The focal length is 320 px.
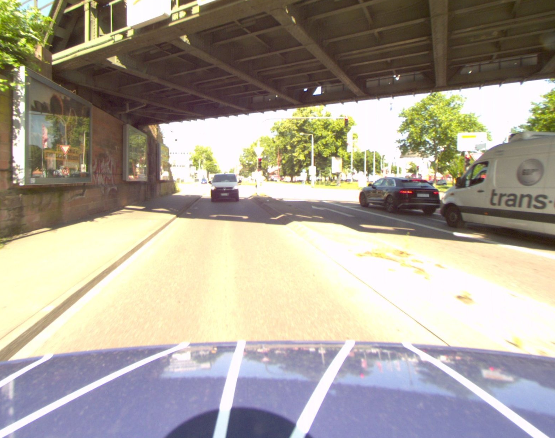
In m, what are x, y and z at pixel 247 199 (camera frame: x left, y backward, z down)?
(2.35, -23.65, -1.48)

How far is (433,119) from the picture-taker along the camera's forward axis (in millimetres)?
43986

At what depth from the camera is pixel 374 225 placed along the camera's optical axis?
38.5 ft

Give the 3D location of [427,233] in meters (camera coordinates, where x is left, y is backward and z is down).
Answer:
(-4.43, -10.41, 0.38)

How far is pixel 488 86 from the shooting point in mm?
12147

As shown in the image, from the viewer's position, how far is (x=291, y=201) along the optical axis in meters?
22.1

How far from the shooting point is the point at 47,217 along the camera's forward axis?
8386 mm

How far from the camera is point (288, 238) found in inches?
348

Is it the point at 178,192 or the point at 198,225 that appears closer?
the point at 198,225

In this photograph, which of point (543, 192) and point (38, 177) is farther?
point (543, 192)

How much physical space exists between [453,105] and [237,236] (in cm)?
4503

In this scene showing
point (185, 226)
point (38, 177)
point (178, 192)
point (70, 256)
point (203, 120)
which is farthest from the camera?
point (178, 192)

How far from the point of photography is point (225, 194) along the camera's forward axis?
20.4 meters

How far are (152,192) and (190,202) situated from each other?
3349 millimetres

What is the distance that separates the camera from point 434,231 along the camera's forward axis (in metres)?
11.0

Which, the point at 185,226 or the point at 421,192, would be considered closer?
the point at 185,226

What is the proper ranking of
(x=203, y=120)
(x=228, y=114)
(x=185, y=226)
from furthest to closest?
(x=203, y=120) > (x=228, y=114) > (x=185, y=226)

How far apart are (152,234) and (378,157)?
75846mm

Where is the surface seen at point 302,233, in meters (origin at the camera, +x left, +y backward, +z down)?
(-0.58, -8.81, 0.36)

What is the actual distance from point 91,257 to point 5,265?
4.53 feet

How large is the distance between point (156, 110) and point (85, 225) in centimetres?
1005

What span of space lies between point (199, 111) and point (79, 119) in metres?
8.38

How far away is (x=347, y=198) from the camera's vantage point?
86.0ft
